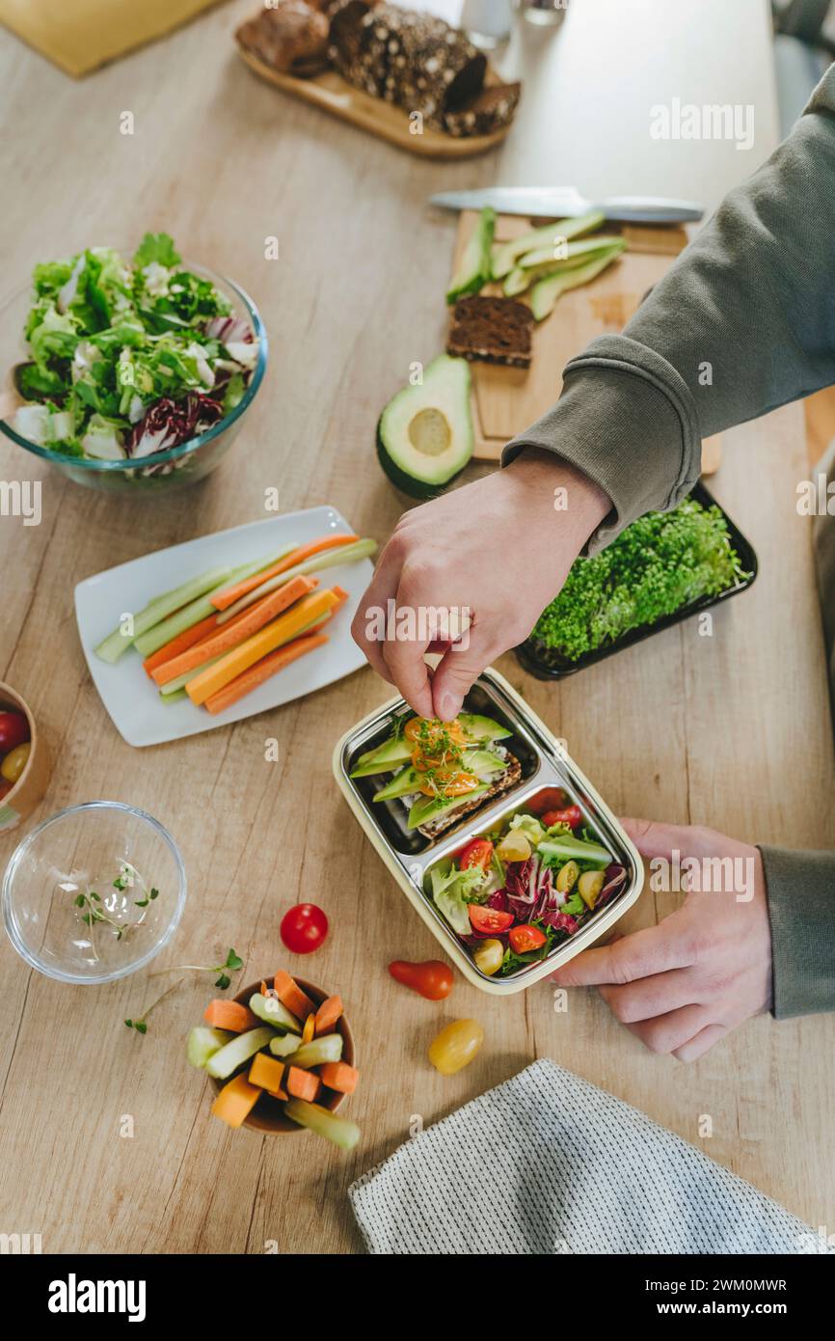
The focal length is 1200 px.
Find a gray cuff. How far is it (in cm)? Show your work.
Pixel: (622, 429)
Edge pixels: (593, 341), (649, 509)
Apparent size = sqrt((649 - 593)**2 + (509 - 341)**2) = 177 px
True size ~ 10.3 cm
Distance from the camera = focal length * true size / apparent size = 1200 * 10.3 / 177 = 69.8 cm
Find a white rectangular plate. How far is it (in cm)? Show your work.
Pixel: (191, 563)
Edge pixels: (92, 673), (370, 563)
Apparent size = sqrt((370 - 92)**2 + (673 - 563)**2) = 299 px
True size ~ 19.8 cm
Distance from the camera = focal length * true size / apparent size = 1200 * 19.8 / 299 = 79.5 cm
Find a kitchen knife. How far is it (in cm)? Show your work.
Pixel: (570, 205)
Edge pixels: (430, 198), (704, 210)
Apparent size = sqrt((704 - 430)**2 + (210 - 198)**2) = 274 px
True size ~ 21.8 cm
Distance from the camera = focal length * true size / apparent size = 1200 * 21.8 / 274 = 95.5 cm
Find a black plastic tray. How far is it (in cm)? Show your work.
Pixel: (564, 667)
Edge pixels: (538, 677), (749, 543)
Apparent size = sqrt((749 - 538)**2 + (677 - 543)**2) = 250 px
True size ~ 16.5 cm
Distance from the camera = focal length * true size / apparent size = 1200 * 16.5 / 250 = 79.2 cm
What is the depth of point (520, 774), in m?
0.752
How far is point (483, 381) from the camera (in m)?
0.881
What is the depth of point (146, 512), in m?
0.841
